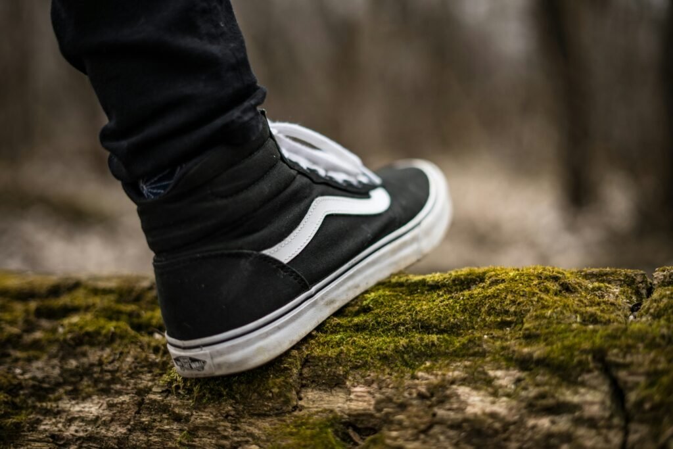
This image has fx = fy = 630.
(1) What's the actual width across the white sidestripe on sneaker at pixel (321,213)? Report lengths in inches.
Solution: I'd estimate 0.7 in.
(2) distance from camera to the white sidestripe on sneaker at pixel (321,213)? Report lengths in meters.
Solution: Looks like 0.544 m.
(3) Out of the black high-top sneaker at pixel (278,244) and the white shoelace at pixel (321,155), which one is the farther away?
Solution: The white shoelace.
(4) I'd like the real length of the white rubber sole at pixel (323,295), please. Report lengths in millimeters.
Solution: Roughly 269 mm.
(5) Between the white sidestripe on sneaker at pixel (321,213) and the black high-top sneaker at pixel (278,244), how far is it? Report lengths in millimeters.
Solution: approx 57 mm
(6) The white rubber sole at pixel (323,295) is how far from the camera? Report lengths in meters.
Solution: I'd say 0.533 m.
